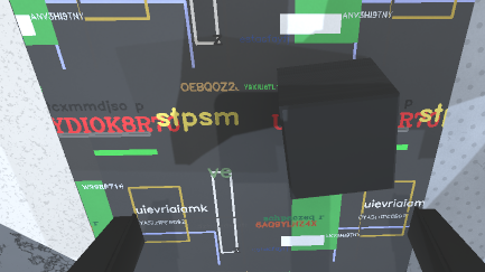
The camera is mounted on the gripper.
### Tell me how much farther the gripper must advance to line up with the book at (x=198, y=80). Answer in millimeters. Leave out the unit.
36

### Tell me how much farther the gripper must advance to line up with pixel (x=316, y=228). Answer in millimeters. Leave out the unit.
31

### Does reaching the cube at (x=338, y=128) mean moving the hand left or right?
right

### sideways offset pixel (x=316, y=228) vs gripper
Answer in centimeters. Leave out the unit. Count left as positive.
-1.9

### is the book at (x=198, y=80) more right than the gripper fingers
No

